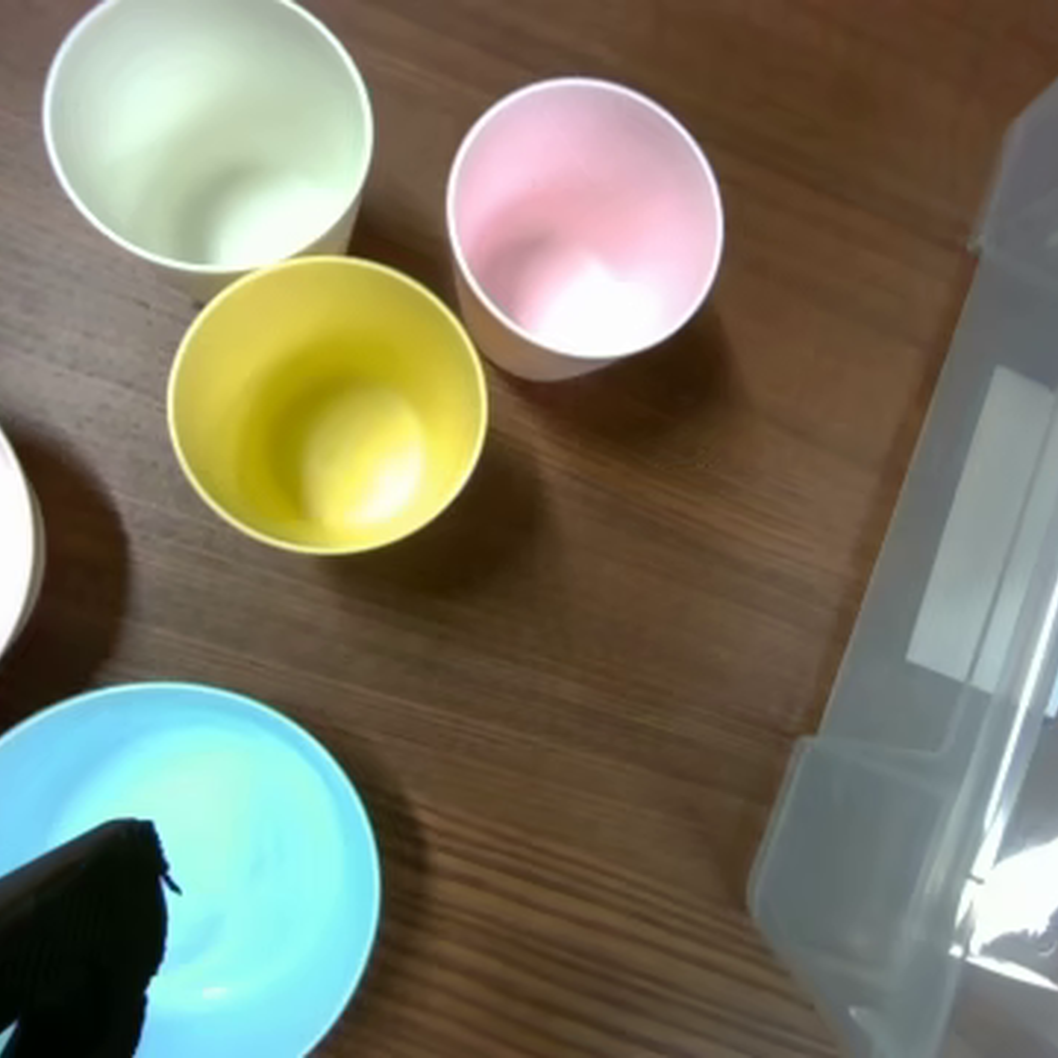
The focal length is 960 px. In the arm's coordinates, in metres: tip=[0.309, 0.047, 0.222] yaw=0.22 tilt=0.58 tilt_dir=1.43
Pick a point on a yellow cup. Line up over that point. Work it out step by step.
Yellow cup: at (327, 395)
Where the gripper would land: (466, 686)
Offset right in the picture ~ -0.048 m
Offset up in the picture ~ 0.096 m
Picture right, in the arm's axes = (cos(yaw), sin(yaw)) = (cos(0.22), sin(0.22)) = (0.976, 0.218)
Picture up, in the arm's axes = (-sin(yaw), cos(yaw)) = (-0.218, 0.976)
Move = offset right * picture right + offset up * picture up = -0.048 * (0.976, 0.218) + 0.096 * (-0.218, 0.976) = (-0.068, 0.083) m
Goal = tip + move = (0.309, 0.047) + (-0.068, 0.083) = (0.241, 0.130) m
Distance to move = sqrt((-0.068)**2 + 0.083**2) = 0.107 m
Lined up before the move (within 0.02 m)? 0.107 >= 0.02, so no
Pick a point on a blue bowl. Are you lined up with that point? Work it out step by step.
Blue bowl: at (177, 753)
Where the gripper would land: (466, 686)
Offset right in the picture ~ -0.090 m
Offset up in the picture ~ -0.020 m
Picture right, in the arm's axes = (cos(yaw), sin(yaw)) = (cos(0.22), sin(0.22)) = (0.976, 0.218)
Picture up, in the arm's axes = (-sin(yaw), cos(yaw)) = (-0.218, 0.976)
Move = offset right * picture right + offset up * picture up = -0.090 * (0.976, 0.218) + (-0.020) * (-0.218, 0.976) = (-0.083, -0.039) m
Goal = tip + move = (0.309, 0.047) + (-0.083, -0.039) = (0.226, 0.008) m
Distance to move = sqrt((-0.083)**2 + (-0.039)**2) = 0.092 m
Lined up (within 0.02 m)? 0.092 >= 0.02, so no
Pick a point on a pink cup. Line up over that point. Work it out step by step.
Pink cup: at (583, 186)
Where the gripper would land: (466, 686)
Offset right in the picture ~ 0.031 m
Offset up in the picture ~ 0.162 m
Picture right, in the arm's axes = (cos(yaw), sin(yaw)) = (cos(0.22), sin(0.22)) = (0.976, 0.218)
Picture up, in the arm's axes = (-sin(yaw), cos(yaw)) = (-0.218, 0.976)
Move = offset right * picture right + offset up * picture up = 0.031 * (0.976, 0.218) + 0.162 * (-0.218, 0.976) = (-0.005, 0.165) m
Goal = tip + move = (0.309, 0.047) + (-0.005, 0.165) = (0.304, 0.212) m
Distance to move = sqrt((-0.005)**2 + 0.165**2) = 0.165 m
Lined up before the move (within 0.02 m)? 0.165 >= 0.02, so no
